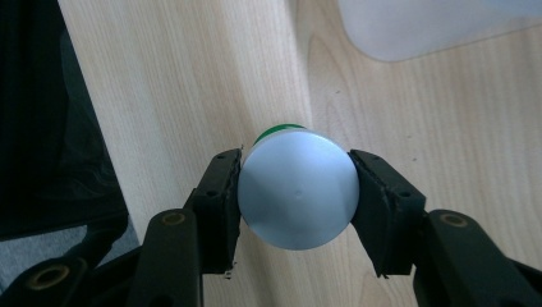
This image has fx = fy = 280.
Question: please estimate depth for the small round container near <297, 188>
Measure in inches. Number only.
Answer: 3.3

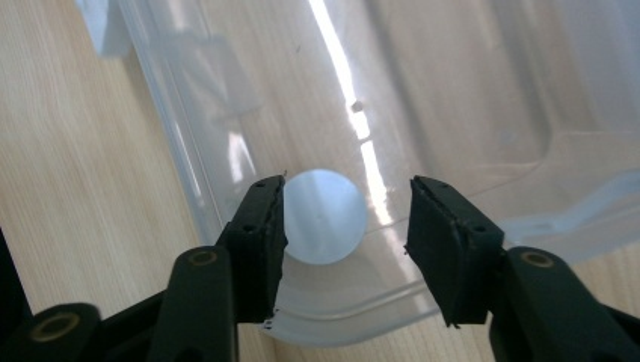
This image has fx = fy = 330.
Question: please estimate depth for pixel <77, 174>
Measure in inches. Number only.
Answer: 7.5

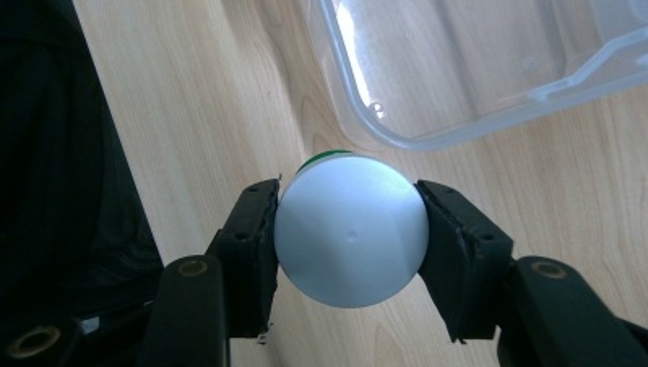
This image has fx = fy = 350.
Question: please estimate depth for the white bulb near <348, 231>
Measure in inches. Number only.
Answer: 3.3

